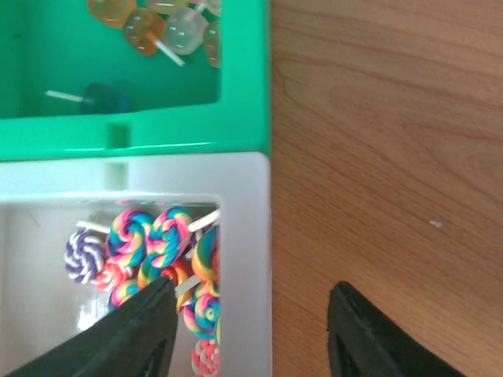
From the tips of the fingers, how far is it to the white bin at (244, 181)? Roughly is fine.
2 inches
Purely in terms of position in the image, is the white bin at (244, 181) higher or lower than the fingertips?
higher
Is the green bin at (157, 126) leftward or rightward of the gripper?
left
